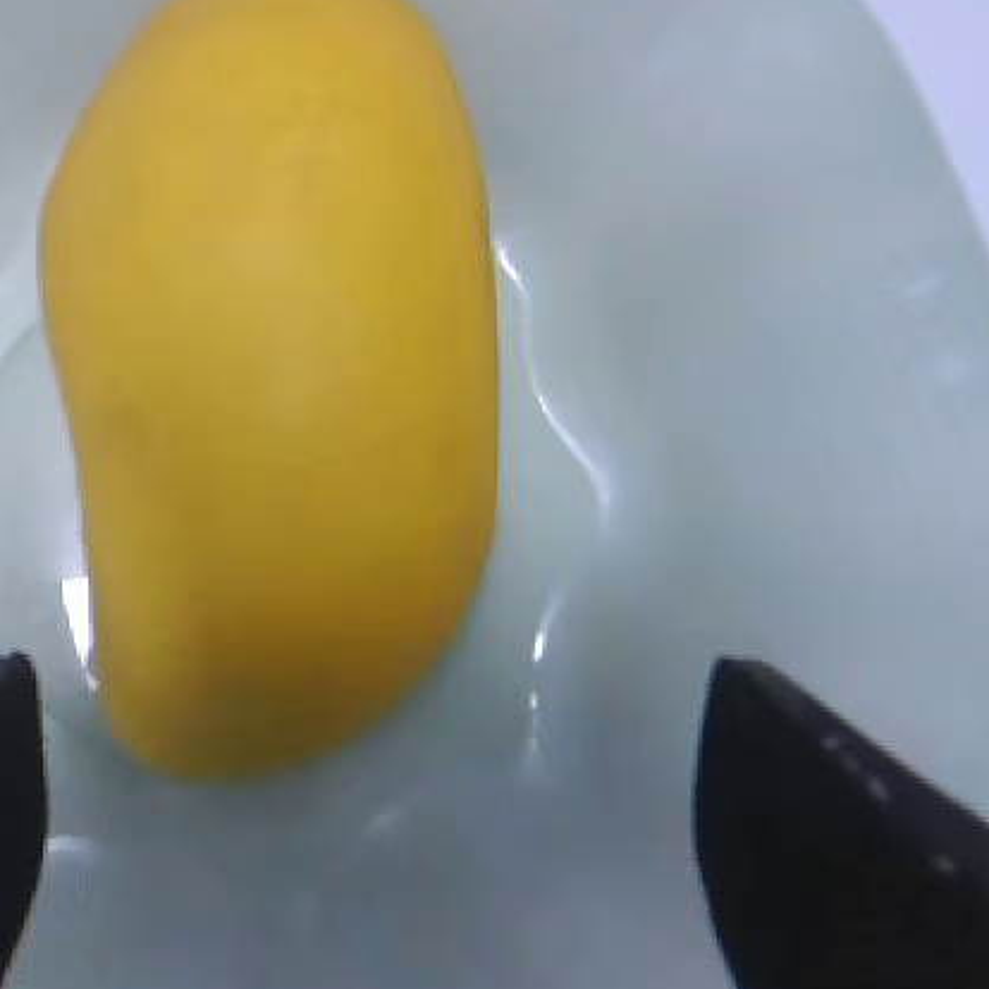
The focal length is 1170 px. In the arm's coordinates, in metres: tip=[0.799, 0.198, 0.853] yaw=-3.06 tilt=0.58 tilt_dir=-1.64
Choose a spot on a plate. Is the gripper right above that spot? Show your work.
Plate: pixel (820, 256)
Going straight down, the gripper lands at: (339, 725)
Error right in the picture ≈ 0.064 m
Error up in the picture ≈ 0.063 m
Picture right, in the arm's axes = (cos(yaw), sin(yaw)) = (cos(-3.06), sin(-3.06)) = (-0.997, -0.082)
Picture up, in the arm's axes = (-sin(yaw), cos(yaw)) = (0.082, -0.997)
Move = error right × picture right + error up × picture up = 0.064 × (-0.997, -0.082) + 0.063 × (0.082, -0.997) = (-0.059, -0.068) m
Target = tip + move = (0.799, 0.198) + (-0.059, -0.068) = (0.740, 0.130) m
Length of the move = √((-0.059)² + (-0.068)²) = 0.090 m
Lined up (within 0.02 m)? 0.090 ≥ 0.02, so no
